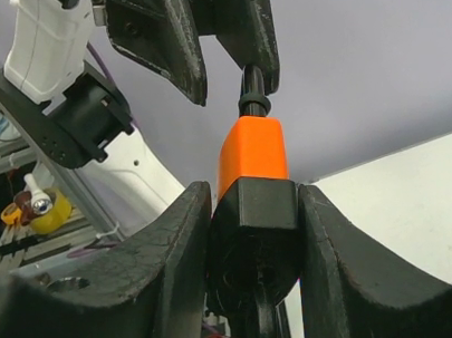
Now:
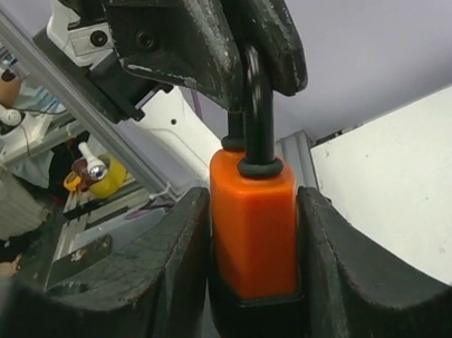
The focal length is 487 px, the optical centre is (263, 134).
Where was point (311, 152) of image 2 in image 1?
hidden
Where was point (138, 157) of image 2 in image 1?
[90, 194]
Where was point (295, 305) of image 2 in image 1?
moved
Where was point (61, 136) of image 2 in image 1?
[2, 166]
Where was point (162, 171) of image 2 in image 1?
[112, 210]
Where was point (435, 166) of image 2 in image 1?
[388, 225]
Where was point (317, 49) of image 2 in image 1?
[282, 103]
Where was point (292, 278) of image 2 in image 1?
moved
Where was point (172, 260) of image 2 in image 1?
on the gripper
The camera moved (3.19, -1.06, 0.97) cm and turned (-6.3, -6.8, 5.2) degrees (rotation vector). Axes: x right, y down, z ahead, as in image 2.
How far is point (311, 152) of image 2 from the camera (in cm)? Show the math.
Same point in image 1: hidden, so can't triangulate
Depth by eye ≈ 86.3 cm
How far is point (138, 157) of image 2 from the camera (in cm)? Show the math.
Same point in image 1: (90, 194)
Lens distortion: small
Corrected for the turn = (90, 194) rotated by (6.3, 6.8, -5.2) degrees = (157, 151)
Parallax in x = 157 − 138 = 19 px
Pixels from centre = 157 − 263 = -106 px
Depth = (focal length × move right − pixels from centre × move ahead) ÷ parallax = (487 × 3.19 − (-106) × 0.97) ÷ 19 = (1553.53 − (-102.82)) ÷ 19 = 1656.35 ÷ 19 = 87.2 cm
